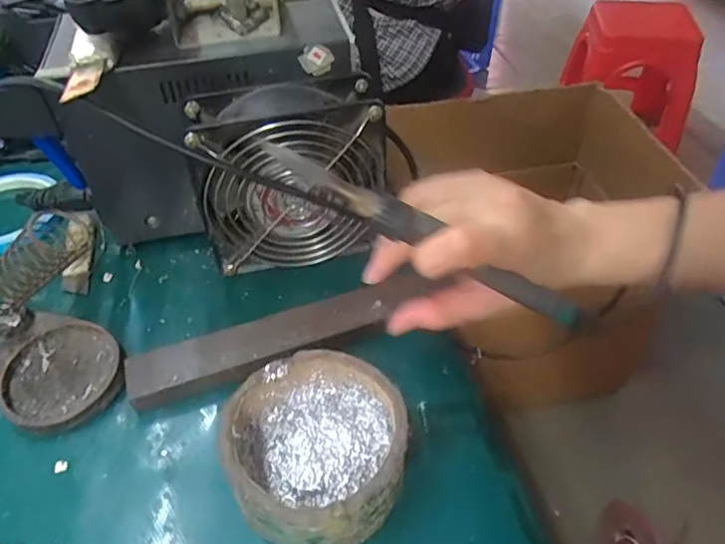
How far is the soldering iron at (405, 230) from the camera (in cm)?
27.8
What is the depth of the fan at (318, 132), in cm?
36.4
